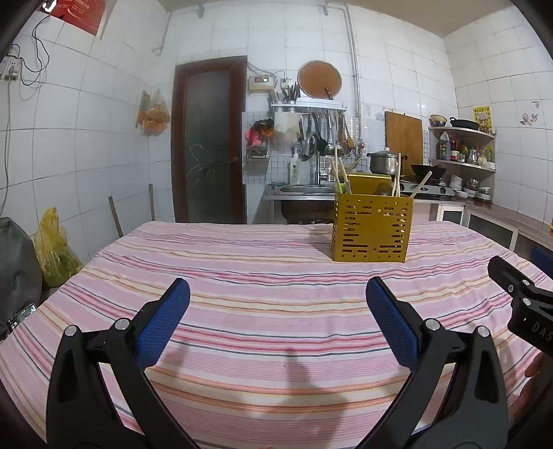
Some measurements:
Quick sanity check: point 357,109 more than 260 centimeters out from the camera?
no
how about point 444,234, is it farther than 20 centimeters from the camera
yes
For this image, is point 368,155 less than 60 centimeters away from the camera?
no
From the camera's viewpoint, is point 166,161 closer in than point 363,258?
no
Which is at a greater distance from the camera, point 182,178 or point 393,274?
point 182,178
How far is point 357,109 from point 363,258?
161 centimeters
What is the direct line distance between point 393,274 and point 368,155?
133 centimeters
